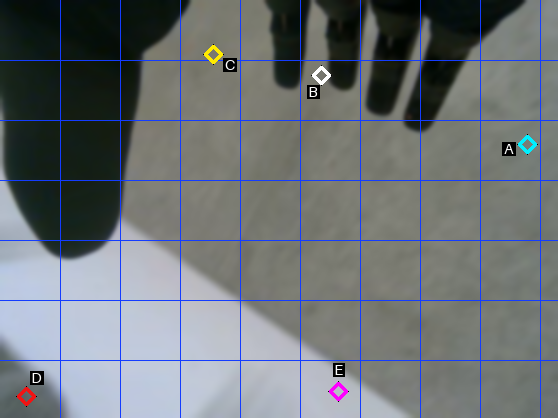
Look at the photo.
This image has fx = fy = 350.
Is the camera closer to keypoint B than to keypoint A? No
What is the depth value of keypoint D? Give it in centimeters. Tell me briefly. Depth: 37.7 cm.
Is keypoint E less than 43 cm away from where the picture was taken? No
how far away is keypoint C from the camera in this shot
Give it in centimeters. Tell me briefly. Roughly 76.0 cm from the viewpoint.
